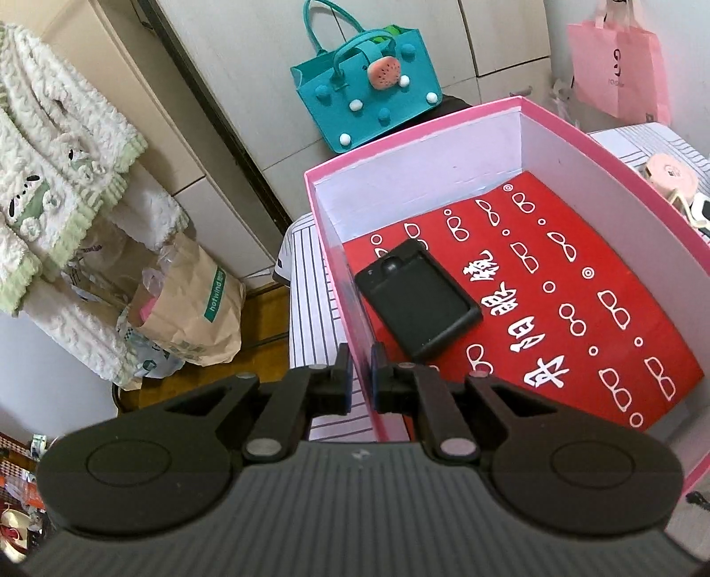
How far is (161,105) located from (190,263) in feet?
1.58

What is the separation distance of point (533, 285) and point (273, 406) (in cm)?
20.8

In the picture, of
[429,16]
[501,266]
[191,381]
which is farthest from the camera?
[191,381]

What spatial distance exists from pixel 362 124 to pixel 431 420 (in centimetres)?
71.2

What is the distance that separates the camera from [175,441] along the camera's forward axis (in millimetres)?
54

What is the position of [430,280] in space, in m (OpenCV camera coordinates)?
(0.052, 0.004, 0.235)

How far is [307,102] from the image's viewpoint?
601mm

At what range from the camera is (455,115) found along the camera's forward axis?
0.789 ft

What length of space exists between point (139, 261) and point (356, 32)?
1.03 metres

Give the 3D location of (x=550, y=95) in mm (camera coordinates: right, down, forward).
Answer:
(679, -631, 899)

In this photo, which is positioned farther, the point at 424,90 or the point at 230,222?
the point at 230,222

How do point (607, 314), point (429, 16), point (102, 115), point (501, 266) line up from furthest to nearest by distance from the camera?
point (429, 16)
point (102, 115)
point (501, 266)
point (607, 314)

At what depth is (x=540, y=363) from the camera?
0.18 metres

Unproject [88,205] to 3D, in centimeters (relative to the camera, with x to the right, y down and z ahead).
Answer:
(-59.3, -15.1, 53.7)

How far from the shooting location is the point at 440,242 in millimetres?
269

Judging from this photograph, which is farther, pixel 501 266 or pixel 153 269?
pixel 153 269

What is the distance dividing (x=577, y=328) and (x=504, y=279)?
6.8cm

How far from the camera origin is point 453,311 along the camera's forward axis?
21.6cm

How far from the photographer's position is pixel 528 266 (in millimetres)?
227

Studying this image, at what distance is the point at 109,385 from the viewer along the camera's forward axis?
1059 millimetres

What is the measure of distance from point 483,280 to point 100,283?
1.33 meters

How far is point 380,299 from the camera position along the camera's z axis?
0.783 feet

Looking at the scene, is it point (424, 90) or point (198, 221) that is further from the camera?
point (198, 221)
